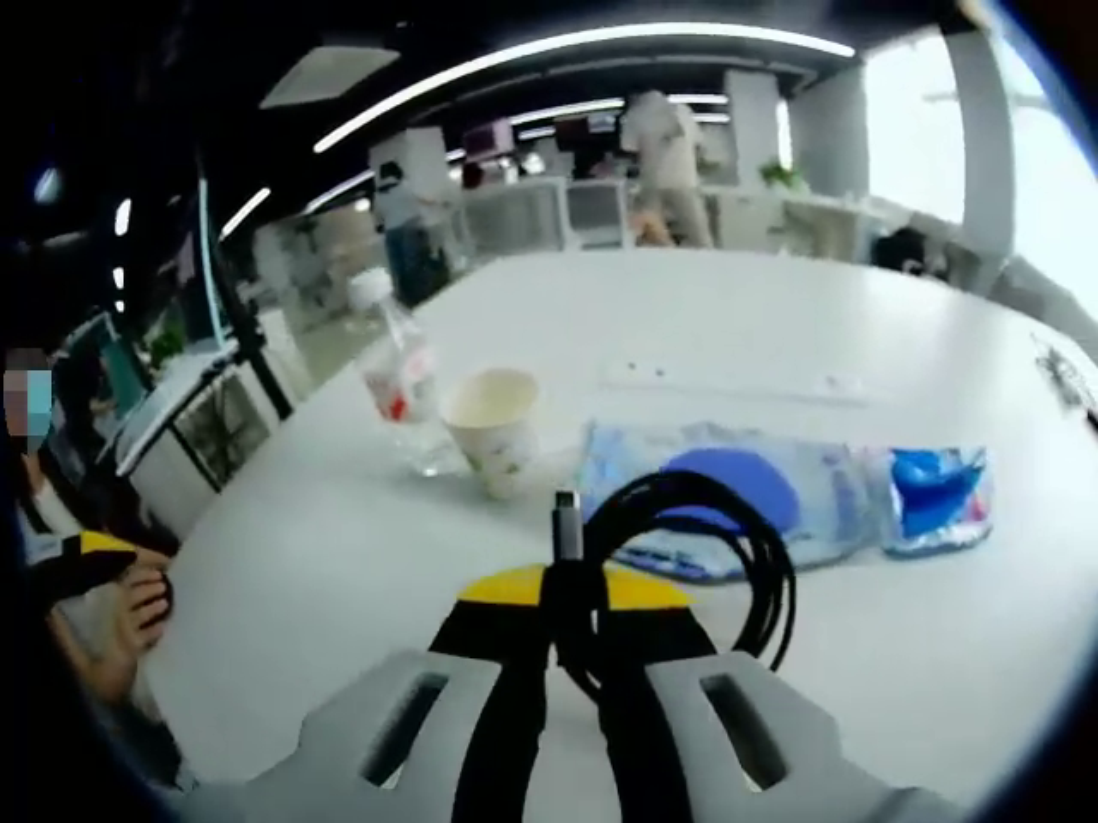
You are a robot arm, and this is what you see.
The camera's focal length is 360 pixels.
Question: What would you say the width of the paper cup is?
Answer: 2.1 inches

Question: From this vantage point, how far off is the paper cup?
Answer: 10.5 inches

Question: Sanity check: how long is the paper cup really?
Answer: 3.6 inches

